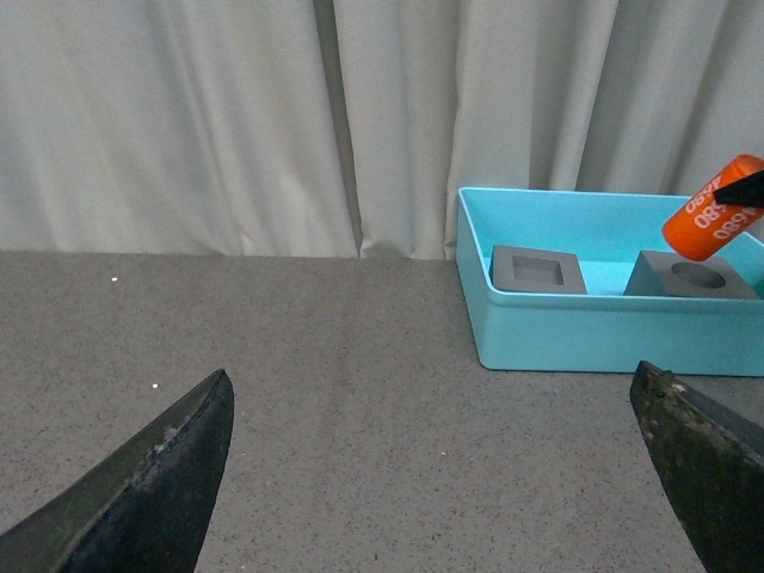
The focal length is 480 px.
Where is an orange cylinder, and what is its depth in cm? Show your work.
Location: (704, 226)
Opposite edges: (702, 187), (741, 230)
Size in pixels = sqrt((741 - 702)^2 + (230 - 187)^2) = 58 px
Physical size: about 4.8 cm
Depth = focal length * physical size / size in pixels = 480 * 4.8 / 58 = 39.7 cm
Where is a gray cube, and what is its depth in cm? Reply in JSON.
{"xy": [661, 273], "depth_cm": 49.7}
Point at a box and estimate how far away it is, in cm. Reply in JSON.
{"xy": [601, 331], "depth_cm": 44.6}
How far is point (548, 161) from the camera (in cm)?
61.4
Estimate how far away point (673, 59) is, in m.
0.54
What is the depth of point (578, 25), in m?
0.51
